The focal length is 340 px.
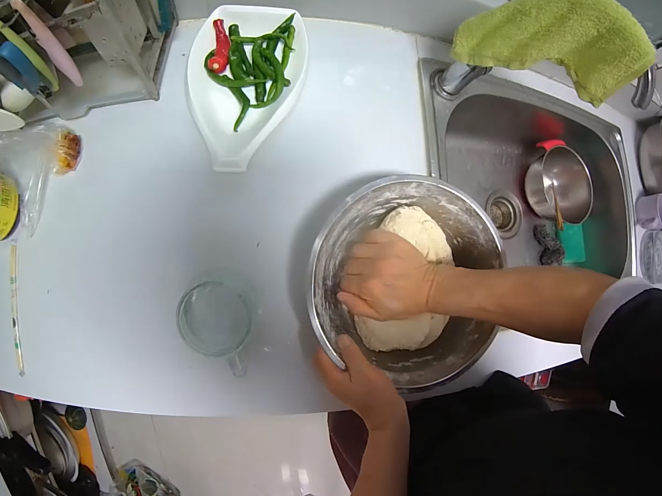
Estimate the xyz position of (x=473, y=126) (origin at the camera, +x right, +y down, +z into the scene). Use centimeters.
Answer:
(32.8, -28.9, 69.8)

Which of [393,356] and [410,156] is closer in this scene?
[393,356]

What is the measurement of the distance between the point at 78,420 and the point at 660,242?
198.2 centimetres

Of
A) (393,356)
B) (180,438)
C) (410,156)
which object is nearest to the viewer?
(393,356)

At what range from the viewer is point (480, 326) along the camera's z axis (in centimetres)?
39.8

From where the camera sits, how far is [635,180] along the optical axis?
1.996 feet

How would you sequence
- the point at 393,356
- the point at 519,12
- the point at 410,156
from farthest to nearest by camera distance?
the point at 410,156 > the point at 393,356 > the point at 519,12

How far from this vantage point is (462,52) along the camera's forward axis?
383 mm

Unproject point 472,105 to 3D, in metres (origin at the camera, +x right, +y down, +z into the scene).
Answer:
(0.320, -0.337, 0.680)

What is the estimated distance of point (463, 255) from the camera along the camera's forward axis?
43.8 cm

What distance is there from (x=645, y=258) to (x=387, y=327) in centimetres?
80.2

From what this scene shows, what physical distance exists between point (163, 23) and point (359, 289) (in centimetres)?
44.3

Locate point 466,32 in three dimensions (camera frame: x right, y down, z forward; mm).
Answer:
(173, -292, 353)

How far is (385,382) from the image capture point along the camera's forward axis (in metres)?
0.331

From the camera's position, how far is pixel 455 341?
411mm

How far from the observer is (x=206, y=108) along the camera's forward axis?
40.5cm

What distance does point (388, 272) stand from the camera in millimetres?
356

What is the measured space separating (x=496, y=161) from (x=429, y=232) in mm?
461

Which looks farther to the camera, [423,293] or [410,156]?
[410,156]

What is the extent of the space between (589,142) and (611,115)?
0.123 m

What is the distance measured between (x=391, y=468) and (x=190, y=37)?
2.103 feet

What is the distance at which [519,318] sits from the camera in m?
0.285
